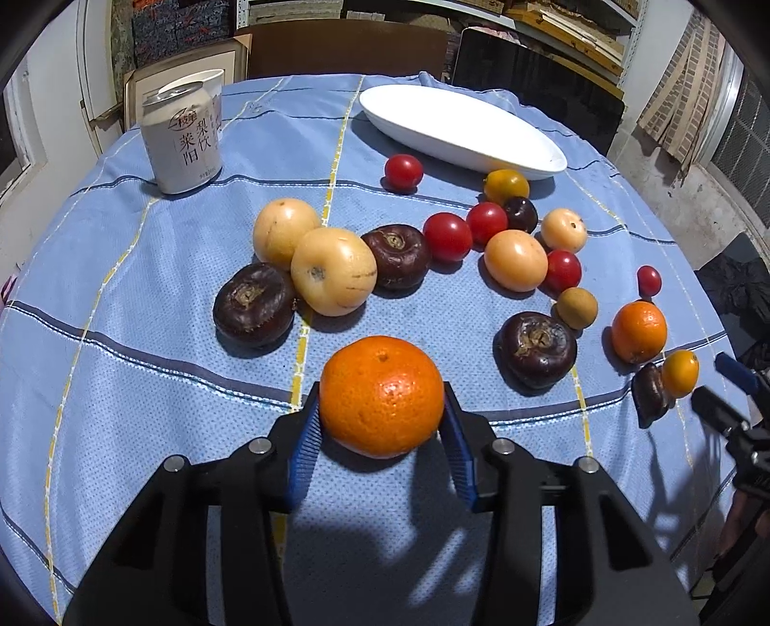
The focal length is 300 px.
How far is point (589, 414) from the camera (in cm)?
13.5
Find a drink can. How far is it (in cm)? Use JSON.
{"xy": [186, 140], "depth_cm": 15.8}
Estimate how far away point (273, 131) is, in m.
0.264
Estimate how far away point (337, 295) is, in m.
0.130
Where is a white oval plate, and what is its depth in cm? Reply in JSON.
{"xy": [462, 125], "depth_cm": 32.9}
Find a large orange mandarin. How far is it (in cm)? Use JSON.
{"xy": [381, 385], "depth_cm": 9.2}
